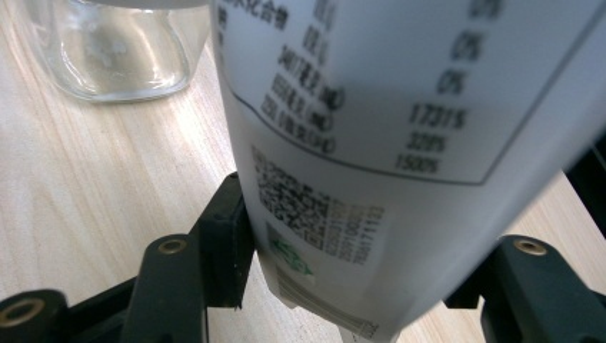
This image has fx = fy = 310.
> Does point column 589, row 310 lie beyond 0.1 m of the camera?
no
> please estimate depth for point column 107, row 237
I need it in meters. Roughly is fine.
approximately 0.14 m
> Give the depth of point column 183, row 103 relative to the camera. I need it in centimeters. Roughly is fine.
approximately 18 cm
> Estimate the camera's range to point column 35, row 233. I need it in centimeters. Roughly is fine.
approximately 13 cm
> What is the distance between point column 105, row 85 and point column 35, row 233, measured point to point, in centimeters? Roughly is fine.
approximately 8 cm
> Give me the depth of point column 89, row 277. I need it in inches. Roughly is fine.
approximately 5 in
